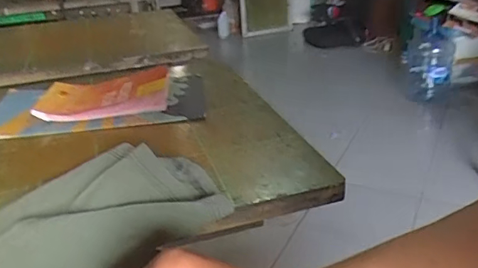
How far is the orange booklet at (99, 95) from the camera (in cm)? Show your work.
Edges: (31, 108), (168, 91)
True span ≈ 17.2 cm
Span in pixels = √((168 − 31)² + (108 − 91)²) = 138 px
Focal length ≈ 470 px
Depth = focal length × true span / span in pixels = 470 × 17.2 / 138 = 58.6 cm
